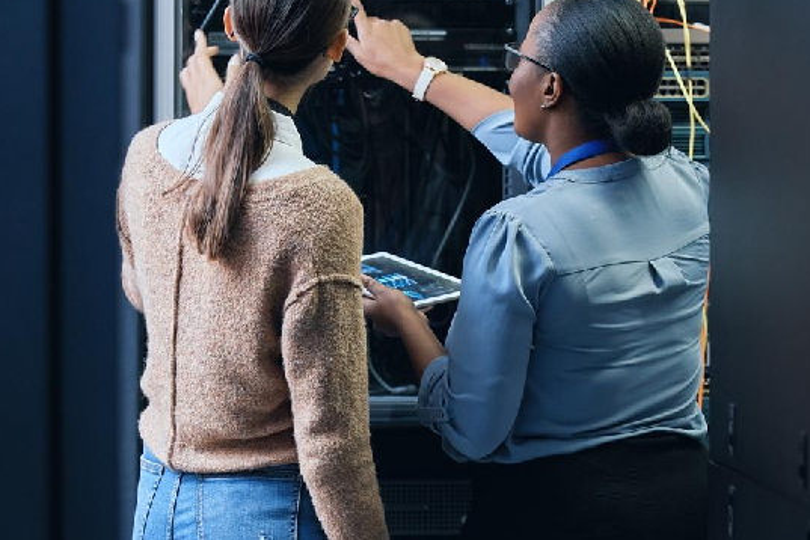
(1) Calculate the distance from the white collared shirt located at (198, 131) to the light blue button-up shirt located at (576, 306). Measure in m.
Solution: ~0.602 m
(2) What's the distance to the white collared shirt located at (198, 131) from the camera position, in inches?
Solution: ~91.7 in
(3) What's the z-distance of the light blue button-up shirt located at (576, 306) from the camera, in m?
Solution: ~2.490 m
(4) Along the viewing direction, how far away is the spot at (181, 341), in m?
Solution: ~2.290 m
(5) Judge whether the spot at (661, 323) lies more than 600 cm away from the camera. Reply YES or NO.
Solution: NO
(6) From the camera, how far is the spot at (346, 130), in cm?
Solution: ~372.5 cm
